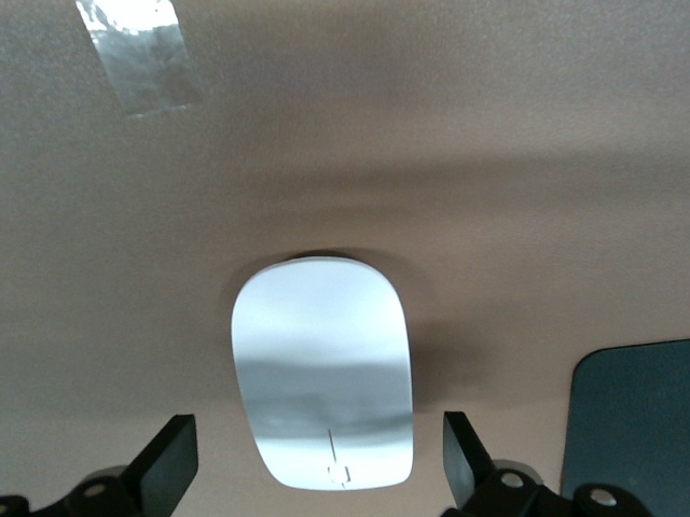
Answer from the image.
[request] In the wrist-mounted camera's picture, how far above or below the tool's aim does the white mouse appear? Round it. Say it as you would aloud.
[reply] Up three centimetres.
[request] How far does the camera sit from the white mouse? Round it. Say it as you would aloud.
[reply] Fourteen centimetres.
